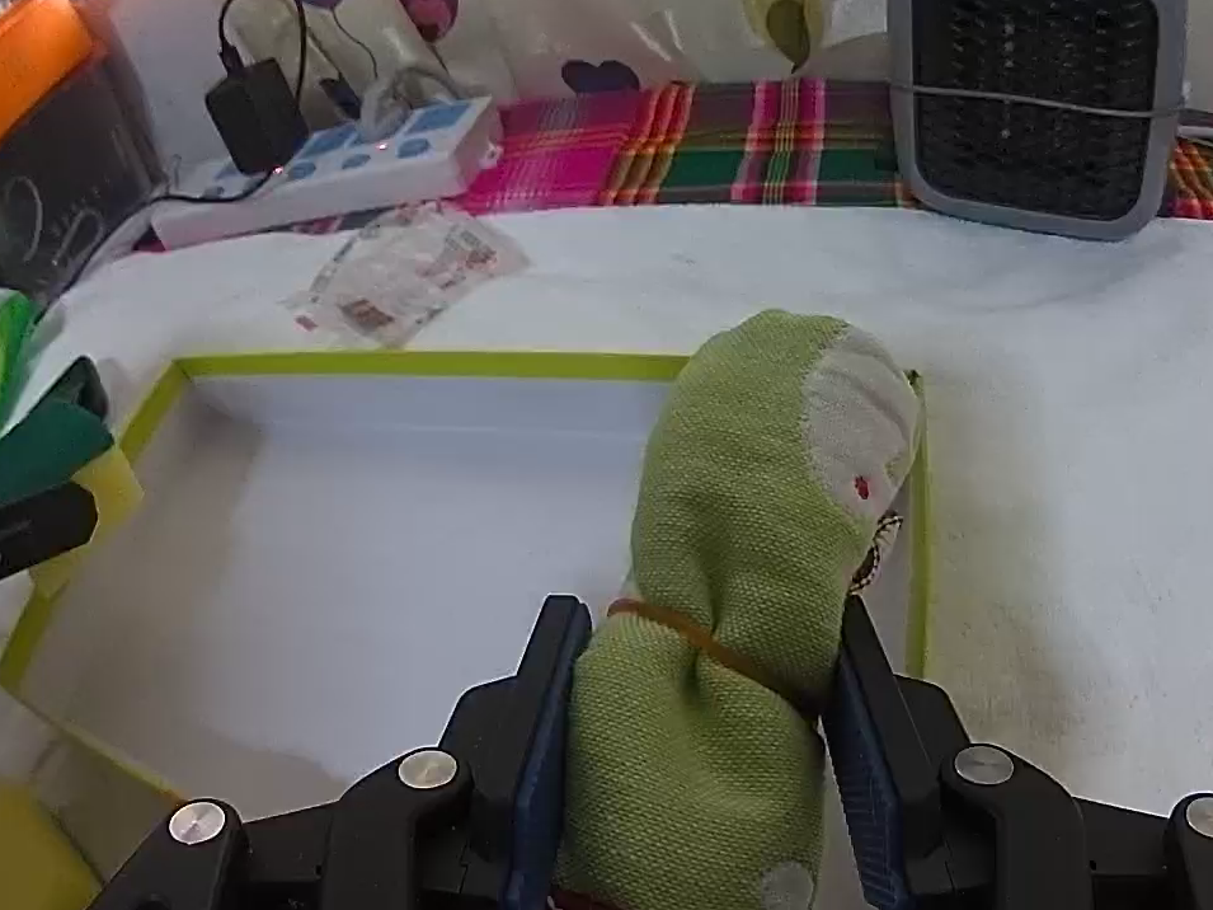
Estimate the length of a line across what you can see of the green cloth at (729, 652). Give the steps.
Physical span: about 3.1 cm
Edges: (601, 626), (831, 673)
Span in pixels = sqrt((831 - 601)^2 + (673 - 626)^2) = 235 px
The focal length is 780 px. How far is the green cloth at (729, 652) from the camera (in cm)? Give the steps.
Distance from the camera = focal length * physical span / span in pixels = 780 * 3.1 / 235 = 10.3 cm
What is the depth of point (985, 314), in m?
0.263
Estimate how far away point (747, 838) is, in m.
0.082
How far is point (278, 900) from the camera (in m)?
0.061
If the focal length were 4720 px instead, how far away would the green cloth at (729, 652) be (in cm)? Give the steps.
Distance from the camera = focal length * physical span / span in pixels = 4720 * 3.1 / 235 = 62.3 cm
